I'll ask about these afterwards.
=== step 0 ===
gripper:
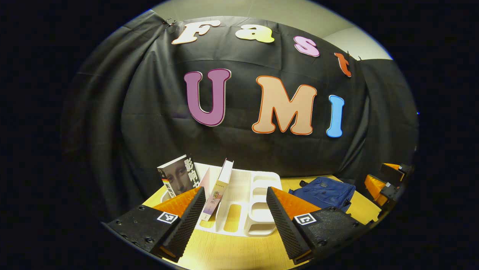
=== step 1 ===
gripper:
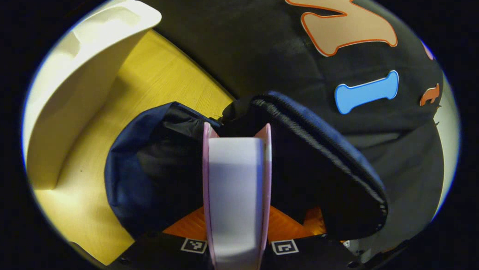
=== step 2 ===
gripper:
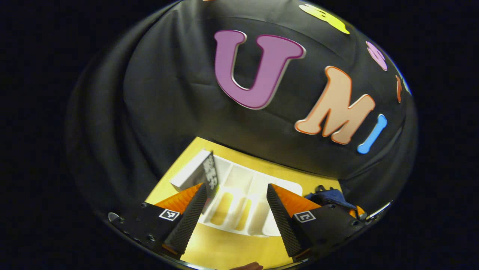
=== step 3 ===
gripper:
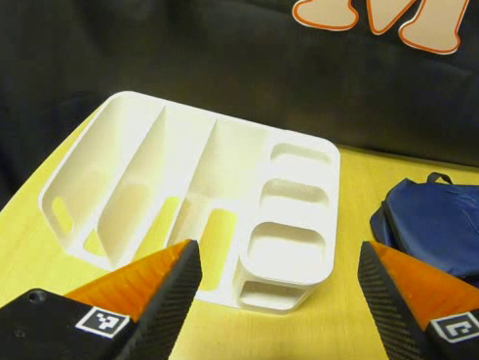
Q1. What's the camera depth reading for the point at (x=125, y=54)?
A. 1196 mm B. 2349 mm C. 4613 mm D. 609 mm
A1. D

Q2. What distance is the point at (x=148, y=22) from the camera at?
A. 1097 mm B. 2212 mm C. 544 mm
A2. C

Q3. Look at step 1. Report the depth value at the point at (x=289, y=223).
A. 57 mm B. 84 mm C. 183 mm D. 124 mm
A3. B

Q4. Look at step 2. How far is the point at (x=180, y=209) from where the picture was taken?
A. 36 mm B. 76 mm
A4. B

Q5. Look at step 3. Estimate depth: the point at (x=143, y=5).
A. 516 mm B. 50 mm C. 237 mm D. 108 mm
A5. A

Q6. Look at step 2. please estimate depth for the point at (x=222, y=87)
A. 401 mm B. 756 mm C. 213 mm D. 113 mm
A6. A

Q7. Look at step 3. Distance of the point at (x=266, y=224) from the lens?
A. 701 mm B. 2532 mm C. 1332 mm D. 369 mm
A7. D

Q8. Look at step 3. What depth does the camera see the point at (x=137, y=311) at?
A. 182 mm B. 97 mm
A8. B

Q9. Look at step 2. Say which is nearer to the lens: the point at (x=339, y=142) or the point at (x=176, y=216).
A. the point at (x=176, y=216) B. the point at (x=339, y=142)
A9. A

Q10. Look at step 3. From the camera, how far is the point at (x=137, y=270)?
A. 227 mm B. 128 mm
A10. B

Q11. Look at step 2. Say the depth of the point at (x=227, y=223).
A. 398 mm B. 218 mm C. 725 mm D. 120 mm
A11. A

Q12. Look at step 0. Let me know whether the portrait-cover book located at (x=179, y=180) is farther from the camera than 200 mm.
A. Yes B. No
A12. A

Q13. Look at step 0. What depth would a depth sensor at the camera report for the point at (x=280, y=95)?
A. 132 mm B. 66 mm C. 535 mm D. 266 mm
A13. C

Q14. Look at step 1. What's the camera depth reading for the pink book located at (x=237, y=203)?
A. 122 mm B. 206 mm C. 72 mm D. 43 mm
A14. C

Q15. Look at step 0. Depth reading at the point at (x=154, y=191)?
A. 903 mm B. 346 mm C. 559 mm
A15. C

